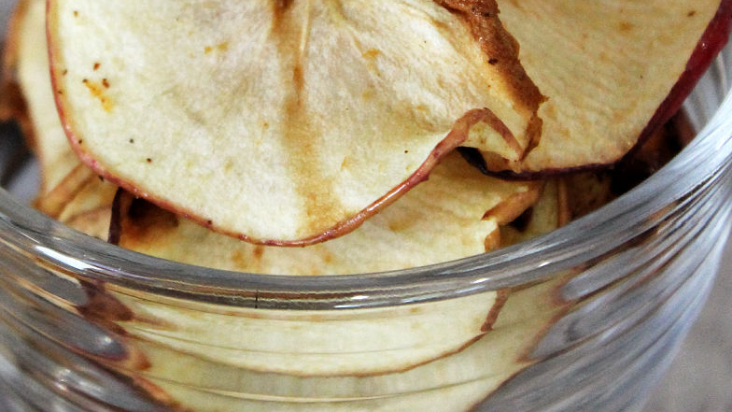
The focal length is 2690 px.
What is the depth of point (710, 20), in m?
0.29
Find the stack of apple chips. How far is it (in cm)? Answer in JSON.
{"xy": [367, 4], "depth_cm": 28.2}
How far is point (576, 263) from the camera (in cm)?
27.6
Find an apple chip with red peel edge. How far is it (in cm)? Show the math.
Pixel: (266, 73)
Edge pixels: (48, 22), (535, 134)
Apparent size = √((535 − 48)² + (134 − 22)²) = 500 px
Real size ≈ 5.2 cm
Distance = focal length × real size ÷ apparent size = 2690 × 5.2 ÷ 500 = 28.0 cm
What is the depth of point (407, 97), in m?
0.28
